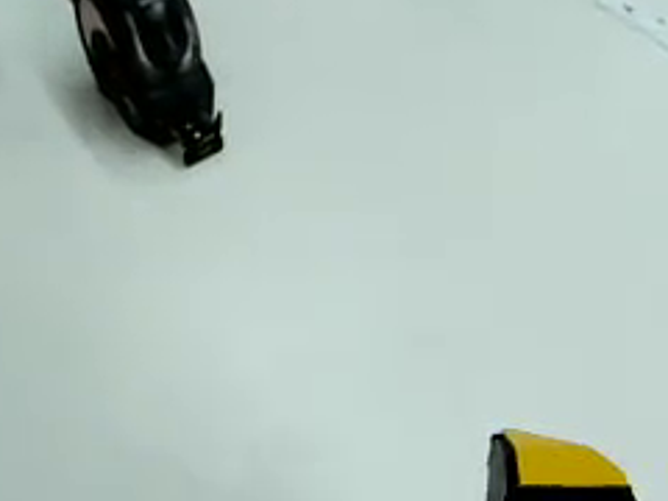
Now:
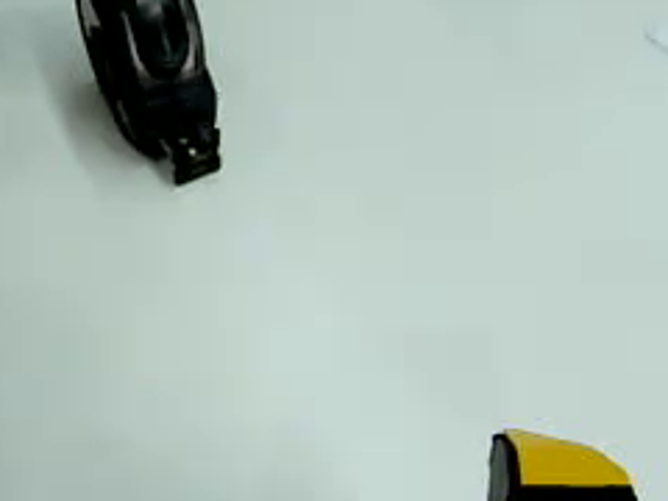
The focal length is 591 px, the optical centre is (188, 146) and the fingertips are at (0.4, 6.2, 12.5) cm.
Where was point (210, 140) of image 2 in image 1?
[213, 123]
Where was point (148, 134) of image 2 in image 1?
[156, 123]
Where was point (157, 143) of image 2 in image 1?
[165, 130]
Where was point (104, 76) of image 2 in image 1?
[106, 74]
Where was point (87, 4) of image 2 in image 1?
[90, 8]
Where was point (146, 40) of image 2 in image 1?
[150, 37]
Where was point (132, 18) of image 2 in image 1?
[136, 18]
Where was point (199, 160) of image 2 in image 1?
[204, 142]
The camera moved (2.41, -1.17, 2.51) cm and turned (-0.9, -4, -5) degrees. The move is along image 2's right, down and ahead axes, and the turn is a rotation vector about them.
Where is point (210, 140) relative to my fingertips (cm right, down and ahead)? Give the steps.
Same point in image 1: (213, 123)
Lens distortion: small
With the camera's turn undone = (213, 123) rotated by (0.9, 4, 5) degrees = (257, 118)
Parallax in x = 257 - 210 = 47 px
Pixels from centre = 257 - 188 = 69 px
Depth = (focal length * move right - pixels from centre * move ahead) / parallax = (591 * 2.41 - 69 * 2.51) / 47 = (1424.31 - 173.19) / 47 = 1251.12 / 47 = 26.6 cm
Right of the camera = (x - centre x) * depth / focal length = (210 - 188) * 26.6 / 591 = 1.0 cm
Down from the camera = (y - centre y) * depth / focal length = (140 - 146) * 26.6 / 591 = -0.3 cm
From the fingertips = (right, down, depth) - fingertips = (1.0, -0.3, 26.6) - (0.4, 6.2, 12.5) = (0.6, -6.5, 14.1) cm
Between the fingers? no
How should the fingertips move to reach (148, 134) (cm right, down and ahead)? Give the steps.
Same point in image 1: (156, 123)
Lens distortion: small
With the camera's turn undone = (156, 123) rotated by (0.9, 4, 5) degrees = (200, 113)
Parallax in x = 200 - 148 = 52 px
Pixels from centre = 200 - 188 = 12 px
Depth = (focal length * move right - pixels from centre * move ahead) / parallax = (591 * 2.41 - 12 * 2.51) / 52 = (1424.31 - 30.12) / 52 = 1394.19 / 52 = 26.8 cm
Right of the camera = (x - centre x) * depth / focal length = (148 - 188) * 26.8 / 591 = -1.8 cm
Down from the camera = (y - centre y) * depth / focal length = (134 - 146) * 26.8 / 591 = -0.5 cm
From the fingertips = (right, down, depth) - fingertips = (-1.8, -0.5, 26.8) - (0.4, 6.2, 12.5) = (-2.2, -6.7, 14.3) cm
Between the fingers? no
